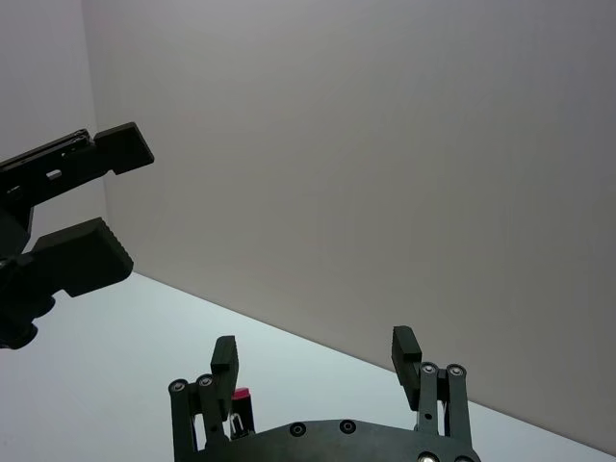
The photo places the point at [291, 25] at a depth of 51.3 centimetres.
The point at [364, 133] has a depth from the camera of 48.2 centimetres.
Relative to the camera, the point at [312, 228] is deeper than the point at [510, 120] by 19.0 centimetres.
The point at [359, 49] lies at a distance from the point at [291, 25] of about 11.6 centimetres.
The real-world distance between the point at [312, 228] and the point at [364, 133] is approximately 16.2 centimetres.
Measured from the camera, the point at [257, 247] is 65.1 centimetres away.
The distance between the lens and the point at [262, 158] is 59.9 centimetres.
